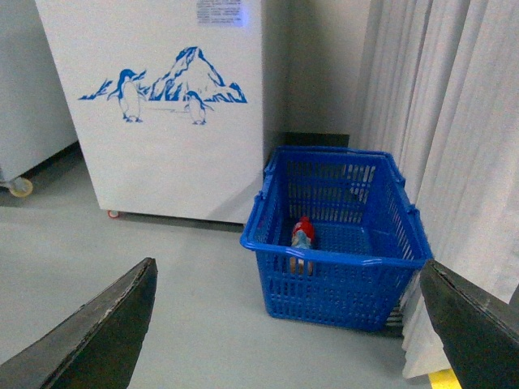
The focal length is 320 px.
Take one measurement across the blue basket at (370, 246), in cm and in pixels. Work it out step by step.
Real span: about 33.2 cm
Edges: (247, 223), (429, 248)
Span in pixels = sqrt((429 - 247)^2 + (248 - 223)^2) = 184 px
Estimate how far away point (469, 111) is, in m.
0.458
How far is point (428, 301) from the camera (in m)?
0.097
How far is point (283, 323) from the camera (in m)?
0.720
